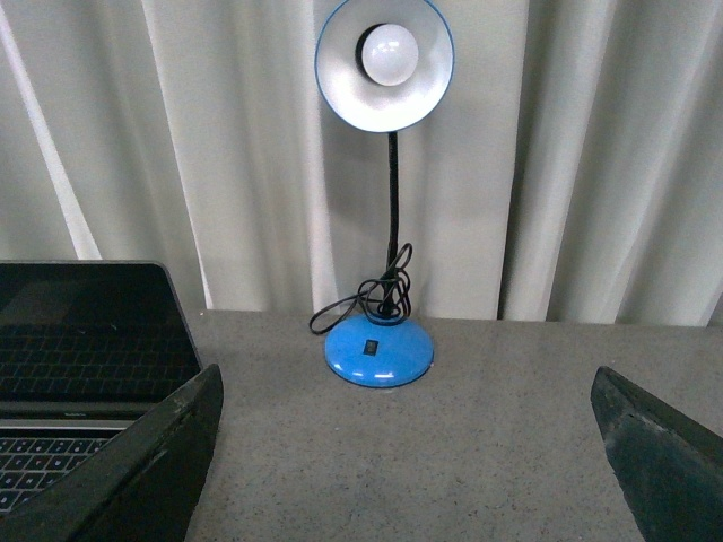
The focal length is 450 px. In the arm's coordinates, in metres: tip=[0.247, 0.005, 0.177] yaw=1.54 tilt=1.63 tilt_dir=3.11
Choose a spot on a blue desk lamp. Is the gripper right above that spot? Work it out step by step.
Blue desk lamp: at (385, 51)
Going straight down, the gripper lands: below the image
Offset right in the image ~ 0.011 m
Offset up in the image ~ 0.340 m
Image right, in the arm's axes = (cos(yaw), sin(yaw)) = (cos(1.54), sin(1.54)) = (0.031, 1.000)
Image up, in the arm's axes = (-sin(yaw), cos(yaw)) = (-1.000, 0.031)
Move = offset right * image right + offset up * image up = 0.011 * (0.031, 1.000) + 0.340 * (-1.000, 0.031) = (-0.340, 0.022) m
Goal = tip + move = (0.247, 0.005) + (-0.340, 0.022) = (-0.093, 0.027) m
Length of the move = sqrt((-0.340)**2 + 0.022**2) = 0.341 m
Lined up (within 0.02 m)? 0.341 >= 0.02, so no
